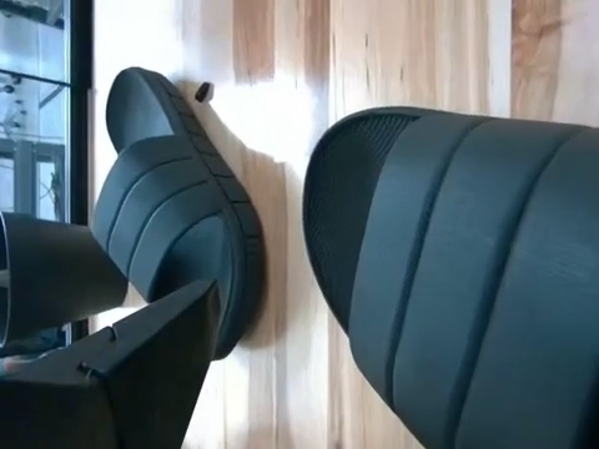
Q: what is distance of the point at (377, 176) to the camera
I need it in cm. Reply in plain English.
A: I'd estimate 14.7 cm.
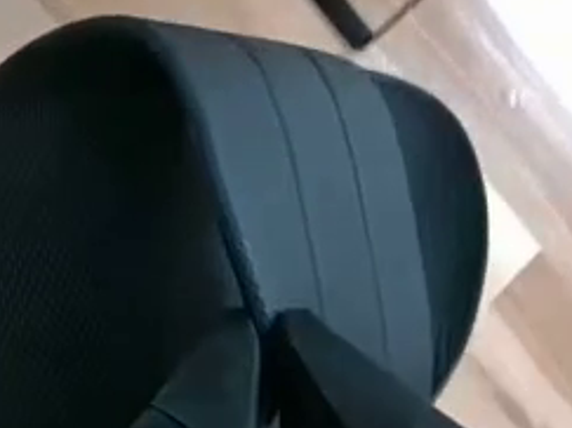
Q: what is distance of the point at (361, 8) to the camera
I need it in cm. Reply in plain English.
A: I'd estimate 29.1 cm.
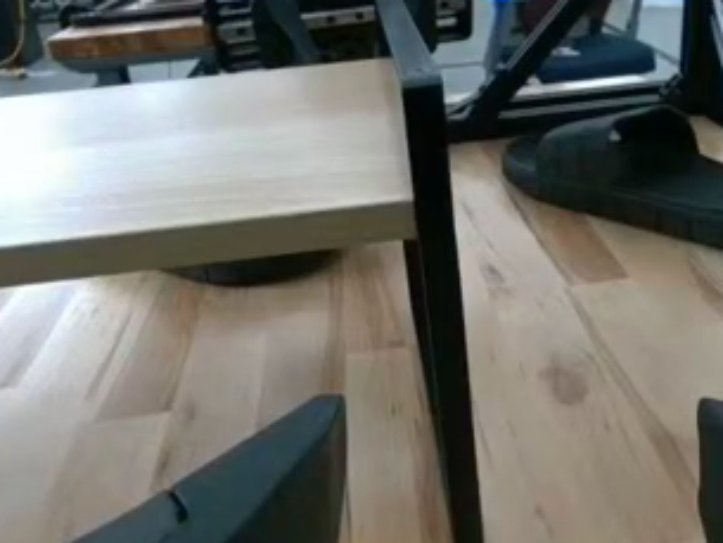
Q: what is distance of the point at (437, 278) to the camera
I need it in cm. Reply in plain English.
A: I'd estimate 22.5 cm.
